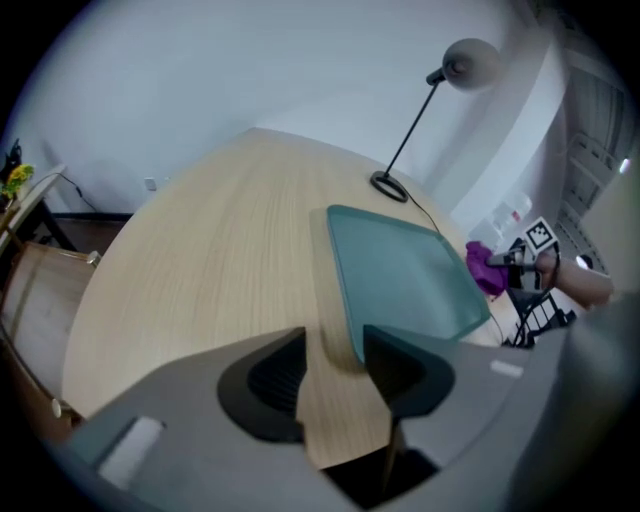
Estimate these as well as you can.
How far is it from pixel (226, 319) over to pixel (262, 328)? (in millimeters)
30 millimeters
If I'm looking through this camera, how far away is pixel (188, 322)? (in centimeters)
9 centimeters
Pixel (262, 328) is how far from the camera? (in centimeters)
11 centimeters
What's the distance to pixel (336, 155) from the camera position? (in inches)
21 inches
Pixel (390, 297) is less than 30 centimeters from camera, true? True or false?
true
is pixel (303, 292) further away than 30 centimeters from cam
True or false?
false
